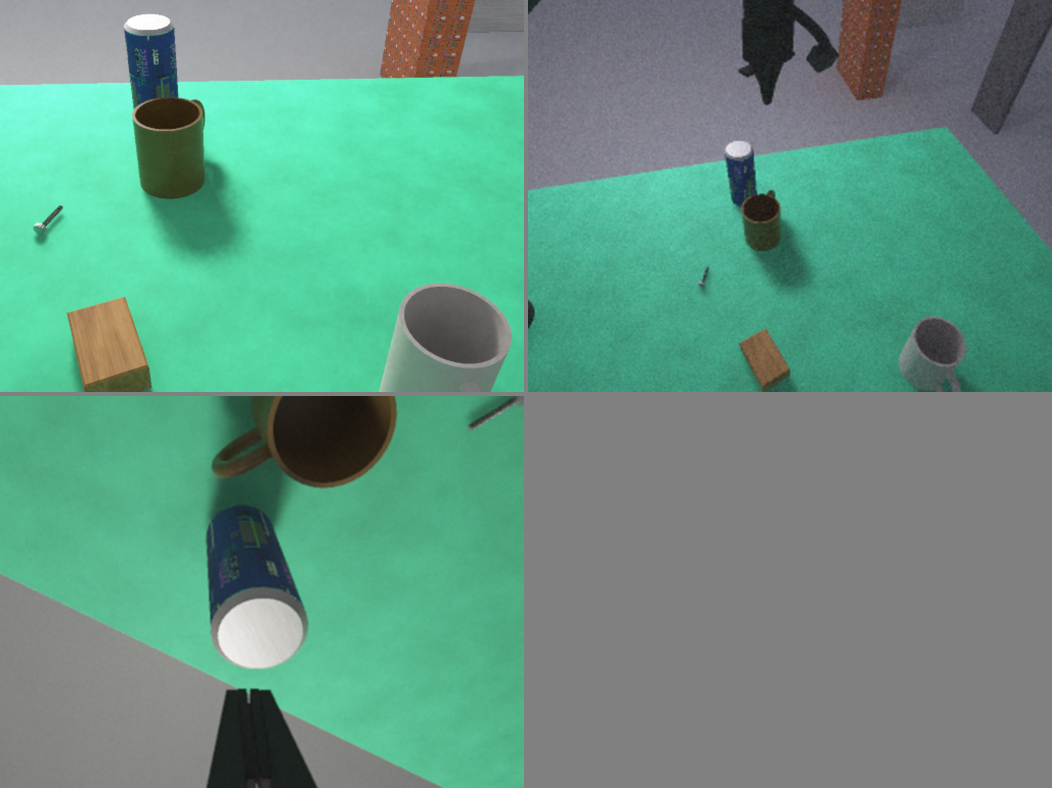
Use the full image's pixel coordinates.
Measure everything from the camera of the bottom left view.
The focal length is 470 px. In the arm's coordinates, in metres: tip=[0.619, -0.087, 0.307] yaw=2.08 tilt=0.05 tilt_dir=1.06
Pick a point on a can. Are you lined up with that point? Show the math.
Can: pixel (251, 591)
Where the gripper would land: (214, 459)
Offset right in the image ≈ 0.015 m
Offset up in the image ≈ -0.035 m
Image right, in the arm's axes = (cos(yaw), sin(yaw)) = (cos(2.08), sin(2.08)) = (-0.487, 0.873)
Image up, in the arm's axes = (-sin(yaw), cos(yaw)) = (-0.873, -0.487)
Move = offset right × image right + offset up × image up = 0.015 × (-0.487, 0.873) + (-0.035) × (-0.873, -0.487) = (0.023, 0.030) m
New position = tip + move = (0.619, -0.087) + (0.023, 0.030) = (0.642, -0.057) m
Length of the move = √(0.023² + 0.030²) = 0.038 m
Lined up (within 0.02 m)? 0.038 ≥ 0.02, so no
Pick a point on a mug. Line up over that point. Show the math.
Mug: pixel (314, 429)
Where the gripper would land: (214, 459)
Offset right in the image ≈ 0.069 m
Offset up in the image ≈ 0.021 m
Image right, in the arm's axes = (cos(yaw), sin(yaw)) = (cos(2.08), sin(2.08)) = (-0.487, 0.873)
Image up, in the arm's axes = (-sin(yaw), cos(yaw)) = (-0.873, -0.487)
Move = offset right × image right + offset up × image up = 0.069 × (-0.487, 0.873) + 0.021 × (-0.873, -0.487) = (-0.052, 0.050) m
New position = tip + move = (0.619, -0.087) + (-0.052, 0.050) = (0.567, -0.037) m
Length of the move = √((-0.052)² + 0.050²) = 0.072 m
Lined up already (within 0.02 m)? 0.072 ≥ 0.02, so no
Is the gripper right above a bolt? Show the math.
Bolt: pixel (516, 399)
Where the gripper would land: (214, 459)
Offset right in the image ≈ 0.202 m
Offset up in the image ≈ 0.041 m
Image right, in the arm's axes = (cos(yaw), sin(yaw)) = (cos(2.08), sin(2.08)) = (-0.487, 0.873)
Image up, in the arm's axes = (-sin(yaw), cos(yaw)) = (-0.873, -0.487)
Move = offset right × image right + offset up × image up = 0.202 × (-0.487, 0.873) + 0.041 × (-0.873, -0.487) = (-0.134, 0.156) m
New position = tip + move = (0.619, -0.087) + (-0.134, 0.156) = (0.485, 0.069) m
Length of the move = √((-0.134)² + 0.156²) = 0.206 m
Lined up (within 0.02 m)? 0.206 ≥ 0.02, so no
